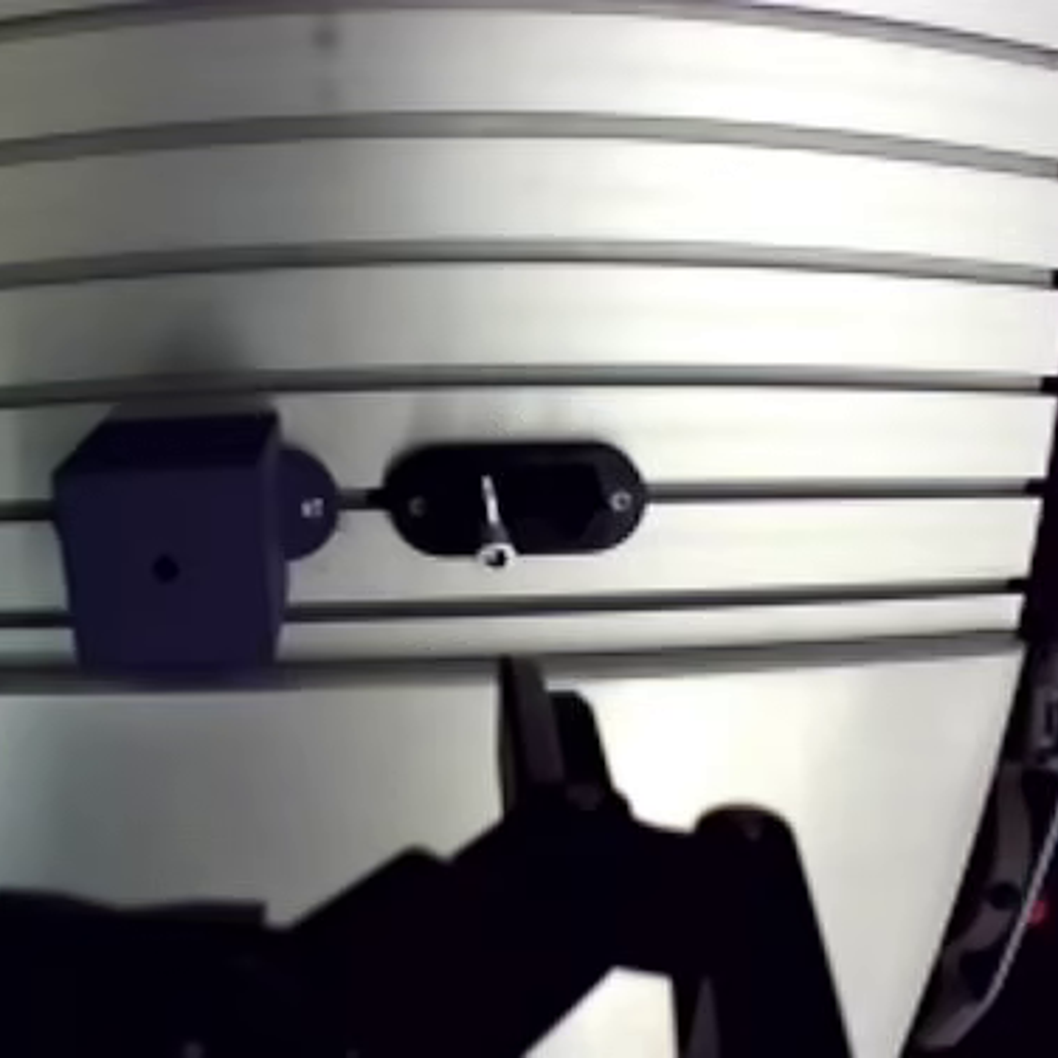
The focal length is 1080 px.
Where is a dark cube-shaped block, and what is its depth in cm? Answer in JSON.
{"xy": [170, 479], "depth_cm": 36.2}
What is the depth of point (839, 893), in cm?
52.0
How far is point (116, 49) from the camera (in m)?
0.36
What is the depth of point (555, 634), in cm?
46.7
